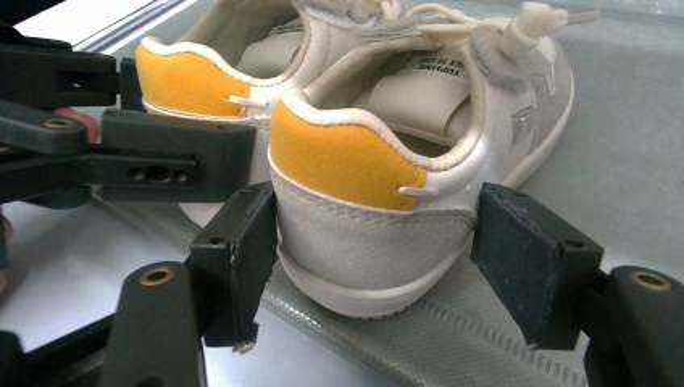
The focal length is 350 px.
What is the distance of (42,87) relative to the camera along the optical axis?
0.407 ft

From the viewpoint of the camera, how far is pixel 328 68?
9.8cm

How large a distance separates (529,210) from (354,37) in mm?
67

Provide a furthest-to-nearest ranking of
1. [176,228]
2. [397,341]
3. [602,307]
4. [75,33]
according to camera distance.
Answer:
[75,33] > [176,228] > [397,341] > [602,307]

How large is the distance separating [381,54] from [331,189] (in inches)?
1.83

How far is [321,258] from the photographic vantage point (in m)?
0.09

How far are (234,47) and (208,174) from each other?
0.06 meters

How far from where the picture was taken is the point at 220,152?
0.317 ft

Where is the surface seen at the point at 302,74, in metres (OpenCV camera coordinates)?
(-0.011, -0.032, 0.096)

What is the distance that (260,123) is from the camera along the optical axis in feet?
0.35

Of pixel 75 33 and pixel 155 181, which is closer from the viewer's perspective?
pixel 155 181

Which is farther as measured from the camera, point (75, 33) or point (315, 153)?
point (75, 33)

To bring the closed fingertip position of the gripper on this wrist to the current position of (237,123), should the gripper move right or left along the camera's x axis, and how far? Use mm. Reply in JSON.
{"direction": "left", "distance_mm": 40}

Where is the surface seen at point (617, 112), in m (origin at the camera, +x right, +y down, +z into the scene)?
(0.126, -0.037, 0.159)

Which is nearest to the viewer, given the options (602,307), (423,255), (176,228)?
(602,307)

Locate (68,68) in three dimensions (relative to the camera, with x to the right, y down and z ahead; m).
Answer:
(-0.100, -0.046, 0.127)

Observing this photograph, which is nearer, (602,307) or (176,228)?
(602,307)

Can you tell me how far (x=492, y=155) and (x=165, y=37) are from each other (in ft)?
0.88

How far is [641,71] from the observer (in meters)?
0.17

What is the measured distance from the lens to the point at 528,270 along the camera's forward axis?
0.07 m

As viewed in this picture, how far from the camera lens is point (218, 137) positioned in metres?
0.10

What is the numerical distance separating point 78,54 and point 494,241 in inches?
6.21

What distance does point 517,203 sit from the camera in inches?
3.04

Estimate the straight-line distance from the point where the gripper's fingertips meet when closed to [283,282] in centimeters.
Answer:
3.9

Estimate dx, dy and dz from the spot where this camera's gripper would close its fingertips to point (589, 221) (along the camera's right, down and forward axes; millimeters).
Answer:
(82, 4, 14)

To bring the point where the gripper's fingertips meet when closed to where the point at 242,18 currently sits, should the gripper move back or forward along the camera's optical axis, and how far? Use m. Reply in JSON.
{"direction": "forward", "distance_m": 0.021}

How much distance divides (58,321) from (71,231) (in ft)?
0.15
